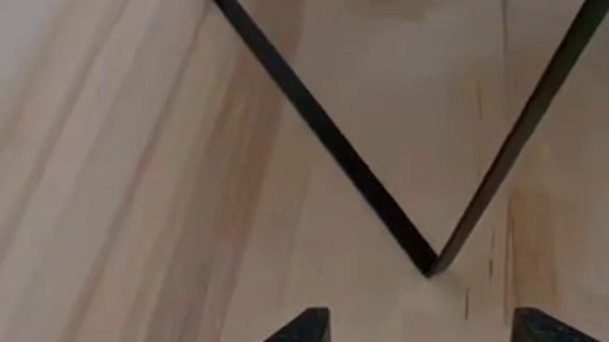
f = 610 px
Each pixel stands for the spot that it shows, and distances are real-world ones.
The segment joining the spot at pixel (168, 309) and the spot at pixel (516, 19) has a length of 26.3 cm.
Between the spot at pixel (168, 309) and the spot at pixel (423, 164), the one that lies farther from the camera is the spot at pixel (423, 164).
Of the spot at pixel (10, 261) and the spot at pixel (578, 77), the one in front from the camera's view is the spot at pixel (10, 261).
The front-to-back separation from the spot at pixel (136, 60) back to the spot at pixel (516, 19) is 5.3 cm.
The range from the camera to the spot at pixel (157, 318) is 22.5 cm.
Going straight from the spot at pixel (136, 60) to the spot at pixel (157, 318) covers 13.6 cm.
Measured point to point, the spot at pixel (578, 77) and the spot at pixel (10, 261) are 29.5 cm apart.
